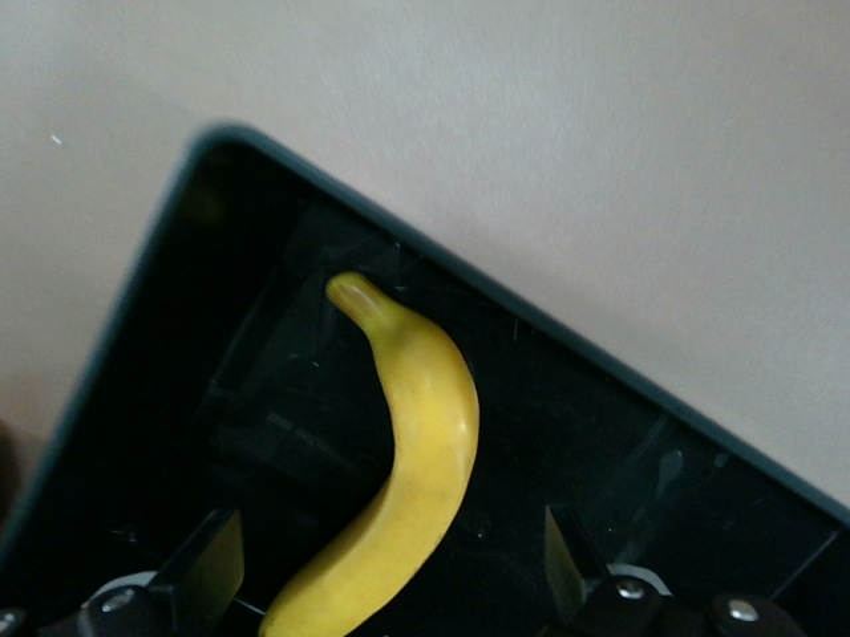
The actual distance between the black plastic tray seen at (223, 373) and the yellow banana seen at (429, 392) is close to 107 millimetres.
